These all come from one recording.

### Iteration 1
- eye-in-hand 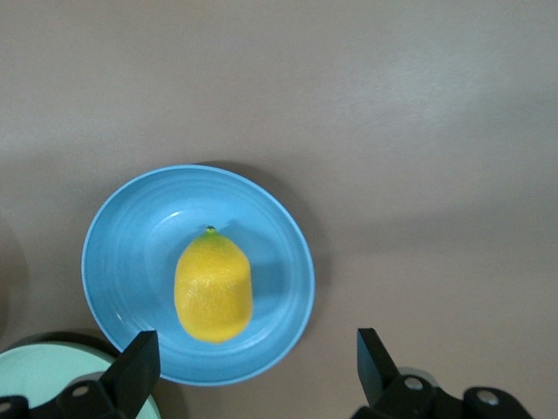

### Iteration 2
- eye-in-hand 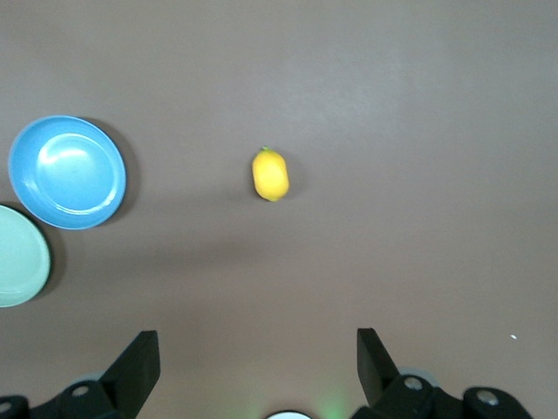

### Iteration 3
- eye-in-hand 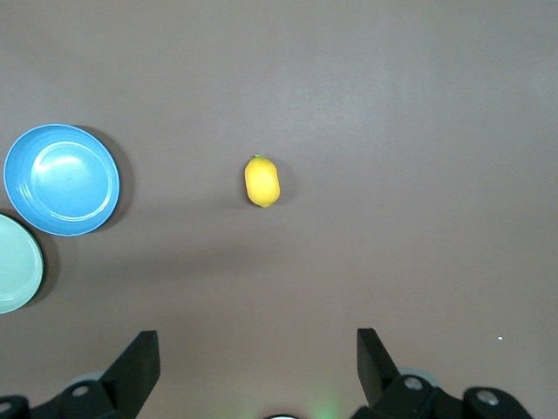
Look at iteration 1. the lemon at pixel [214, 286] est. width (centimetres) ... 5.7
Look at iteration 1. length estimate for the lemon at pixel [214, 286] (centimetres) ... 8.9
